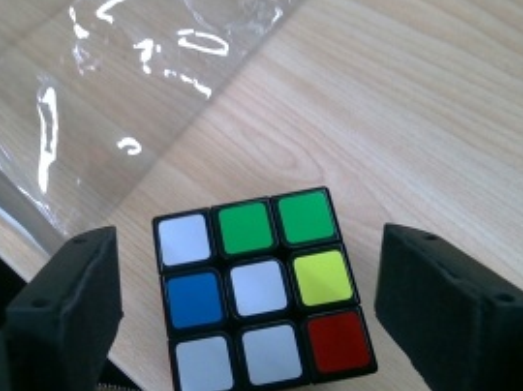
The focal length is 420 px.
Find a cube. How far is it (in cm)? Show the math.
Pixel: (264, 297)
Opposite edges: (244, 200), (277, 389)
Span in the image = sqrt((277 - 244)^2 + (389 - 200)^2) = 192 px
Real span: about 6.1 cm
Distance from the camera = focal length * real span / span in the image = 420 * 6.1 / 192 = 13.3 cm
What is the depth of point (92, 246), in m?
0.090
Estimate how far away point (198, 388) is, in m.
0.128
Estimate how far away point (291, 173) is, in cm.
19.7
